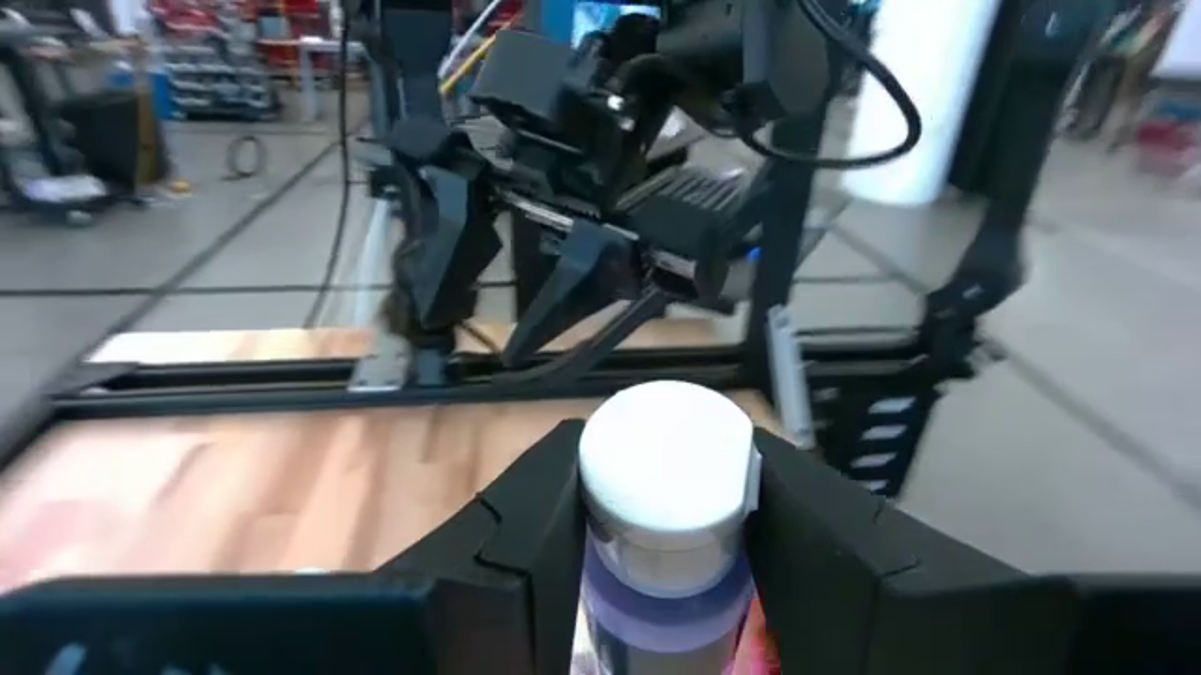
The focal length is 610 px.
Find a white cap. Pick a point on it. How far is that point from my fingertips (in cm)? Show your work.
Where the fingertips would meet: pixel (662, 449), depth ≈ 11.0 cm
White cap: pixel (668, 458), depth ≈ 8.9 cm
Forward = object depth - fingertip depth = 8.9 - 11.0 = -2.1 cm
Right of the fingertips ≈ -0.1 cm
Down from the fingertips ≈ -0.2 cm
Straight-line distance = √(forward² + right² + down²) = √((-2.1)² + (-0.1)² + (-0.2)²) = 2.1 cm
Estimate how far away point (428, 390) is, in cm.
64.6
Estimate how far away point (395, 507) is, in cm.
52.1
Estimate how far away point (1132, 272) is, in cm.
335.4
